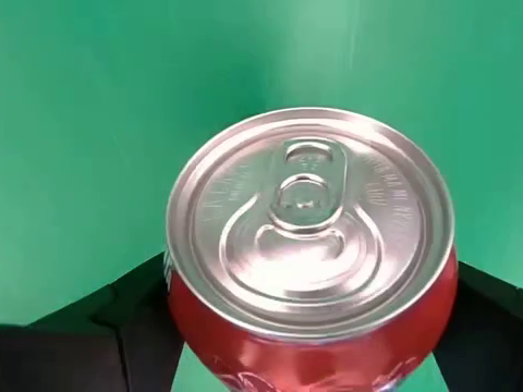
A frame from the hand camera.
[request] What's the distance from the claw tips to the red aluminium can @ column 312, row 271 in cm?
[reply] 3.9 cm
